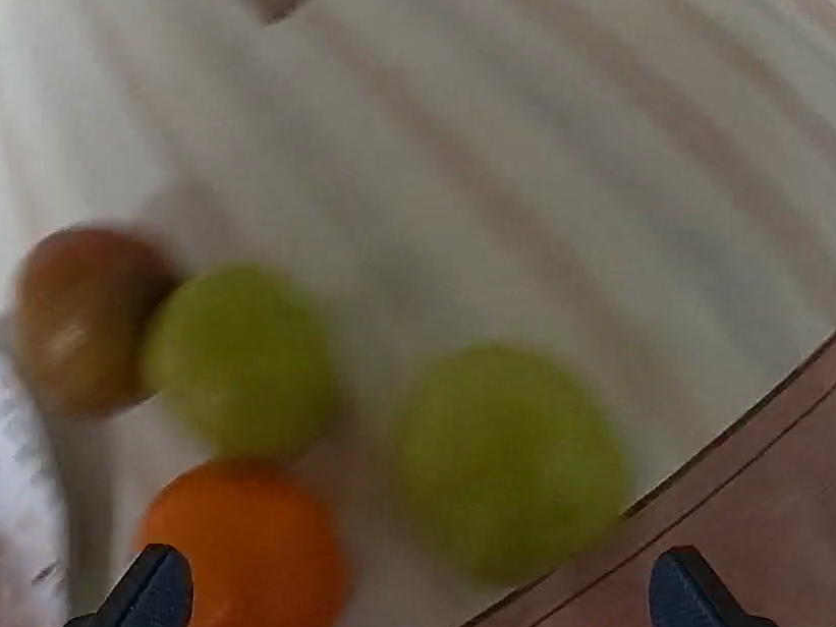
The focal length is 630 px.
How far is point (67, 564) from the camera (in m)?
0.22
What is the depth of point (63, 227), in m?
0.25
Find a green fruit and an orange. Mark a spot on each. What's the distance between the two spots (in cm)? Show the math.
Green fruit: pixel (510, 458), depth ≈ 14.1 cm
Orange: pixel (261, 545), depth ≈ 15.3 cm
Difference across the image ≈ 6.5 cm
Depth difference = 15.3 - 14.1 = 1.2 cm
Straight-line distance = √(difference across the image² + depth difference²) = √(6.5² + 1.2²) = 6.6 cm
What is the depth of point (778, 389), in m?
0.16
